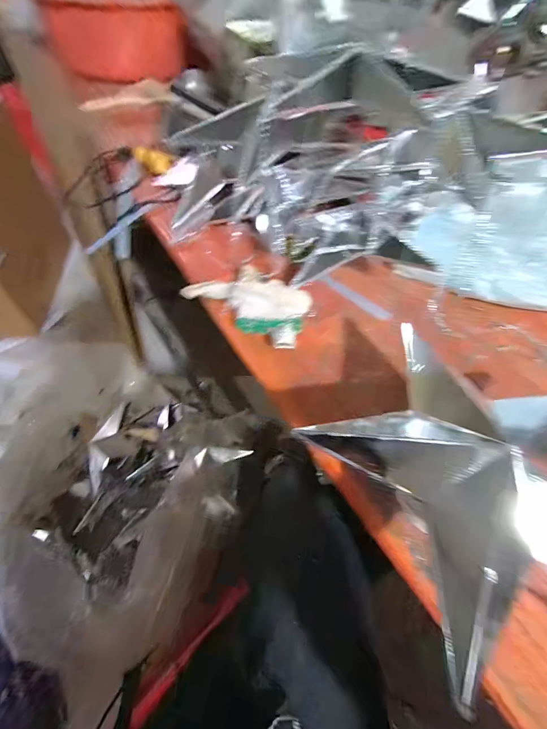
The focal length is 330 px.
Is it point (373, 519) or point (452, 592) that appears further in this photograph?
point (373, 519)

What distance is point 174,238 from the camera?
49.3 cm

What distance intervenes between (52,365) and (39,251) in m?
0.761

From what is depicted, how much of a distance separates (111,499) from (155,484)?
12.2 centimetres

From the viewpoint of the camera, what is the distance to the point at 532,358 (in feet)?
1.353

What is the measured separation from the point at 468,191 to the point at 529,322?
189 millimetres

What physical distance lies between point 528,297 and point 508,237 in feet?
0.266

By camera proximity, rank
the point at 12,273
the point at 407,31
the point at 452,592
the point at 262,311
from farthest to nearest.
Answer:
the point at 12,273 > the point at 407,31 > the point at 262,311 > the point at 452,592

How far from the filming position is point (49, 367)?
4.063 feet

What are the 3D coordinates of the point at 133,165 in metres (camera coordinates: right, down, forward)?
(-0.250, -0.355, 0.595)

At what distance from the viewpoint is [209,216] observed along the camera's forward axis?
50.6 centimetres

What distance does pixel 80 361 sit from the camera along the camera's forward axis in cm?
129.7

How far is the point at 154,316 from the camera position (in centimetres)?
132.6

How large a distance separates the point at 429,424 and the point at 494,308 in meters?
0.310

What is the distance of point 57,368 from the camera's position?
1254 mm

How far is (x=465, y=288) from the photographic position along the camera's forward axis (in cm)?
44.1

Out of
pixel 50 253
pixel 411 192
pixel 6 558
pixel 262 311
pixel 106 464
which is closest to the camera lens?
pixel 262 311

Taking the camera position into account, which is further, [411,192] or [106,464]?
[106,464]

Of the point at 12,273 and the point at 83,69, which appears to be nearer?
the point at 83,69

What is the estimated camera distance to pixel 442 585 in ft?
0.642

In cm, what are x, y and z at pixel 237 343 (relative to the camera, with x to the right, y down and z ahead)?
(-4.3, -2.5, 39.3)

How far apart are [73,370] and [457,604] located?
1395 mm

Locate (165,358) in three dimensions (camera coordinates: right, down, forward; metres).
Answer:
(-0.410, -0.025, 1.270)
